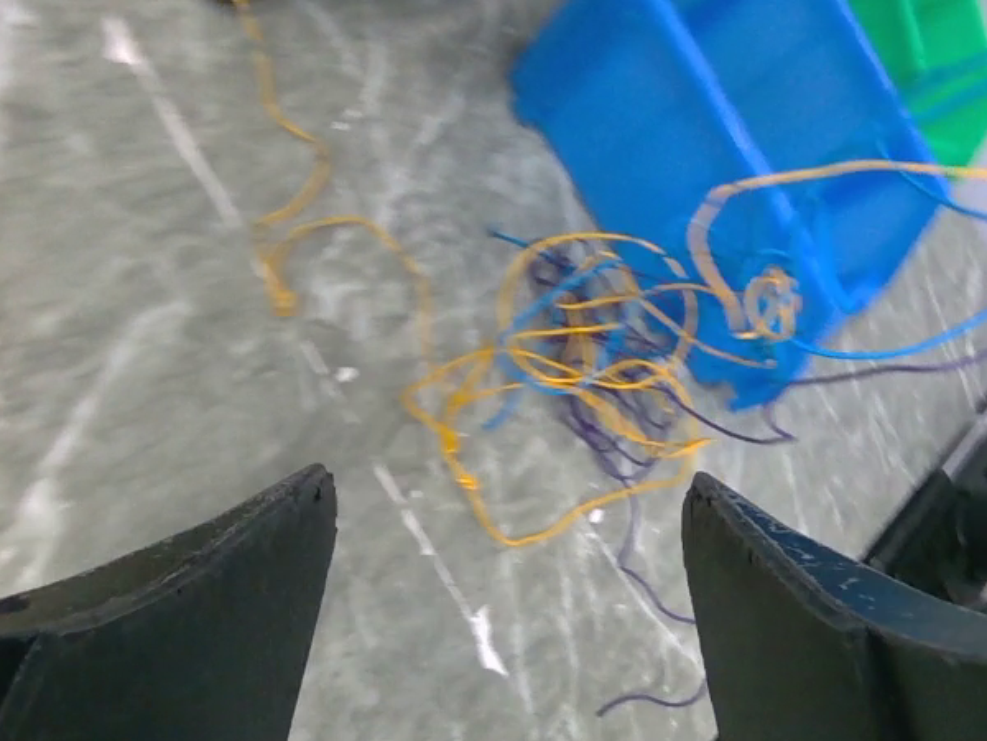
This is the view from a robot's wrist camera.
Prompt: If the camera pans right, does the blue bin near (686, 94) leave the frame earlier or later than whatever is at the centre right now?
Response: later

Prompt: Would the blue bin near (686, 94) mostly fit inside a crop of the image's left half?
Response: no

